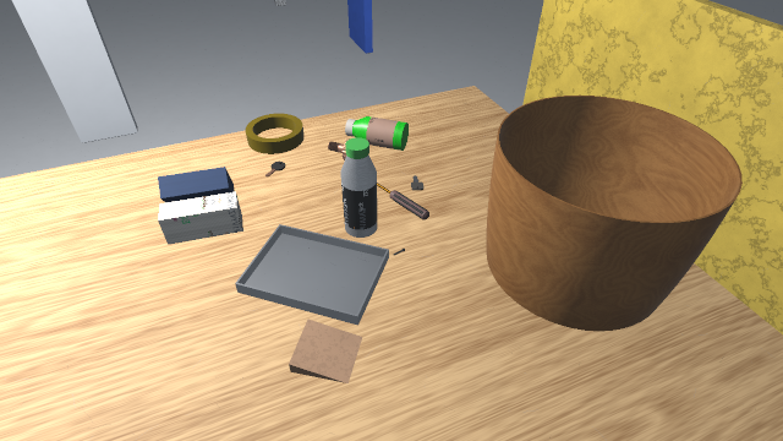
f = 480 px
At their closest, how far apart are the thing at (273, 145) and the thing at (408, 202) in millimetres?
165
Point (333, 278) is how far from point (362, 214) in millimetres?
96
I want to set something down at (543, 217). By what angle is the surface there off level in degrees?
89
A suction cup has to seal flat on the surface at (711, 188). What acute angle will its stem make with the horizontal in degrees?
1
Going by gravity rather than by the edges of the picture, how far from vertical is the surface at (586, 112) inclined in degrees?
1
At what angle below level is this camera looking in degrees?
41
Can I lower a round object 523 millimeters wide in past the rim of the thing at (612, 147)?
no
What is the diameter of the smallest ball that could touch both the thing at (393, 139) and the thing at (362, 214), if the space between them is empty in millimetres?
170
